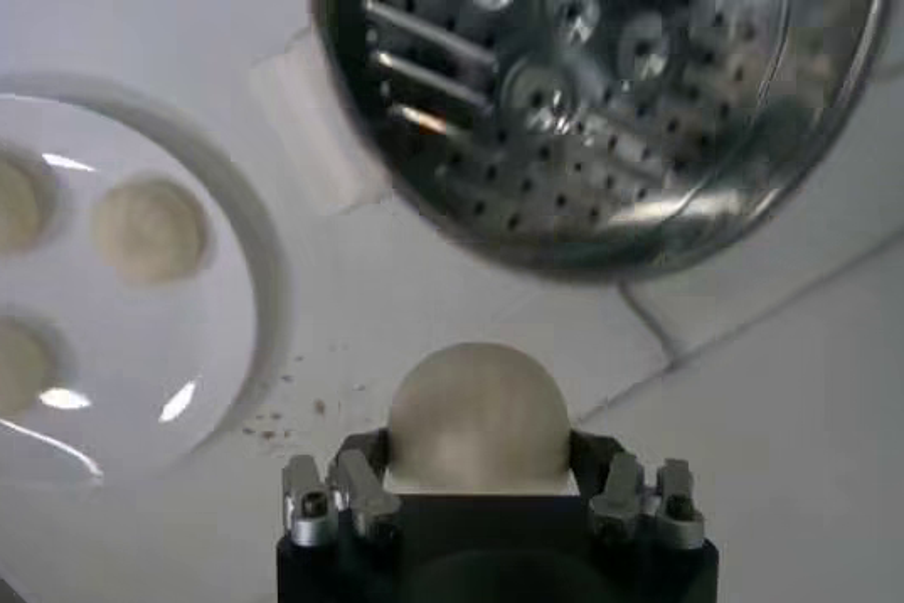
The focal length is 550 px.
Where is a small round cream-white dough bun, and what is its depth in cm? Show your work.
Location: (148, 214)
Endpoints: (95, 239), (205, 224)
Apparent span = √((205 - 95)² + (239 - 224)²) = 111 px
True span ≈ 8.2 cm
Depth = focal length · true span / apparent span = 550 · 8.2 / 111 = 40.6 cm
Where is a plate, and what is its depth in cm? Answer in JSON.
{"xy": [152, 346], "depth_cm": 48.0}
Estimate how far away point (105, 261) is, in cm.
44.5
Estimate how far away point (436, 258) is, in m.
0.502
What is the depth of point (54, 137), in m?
0.411
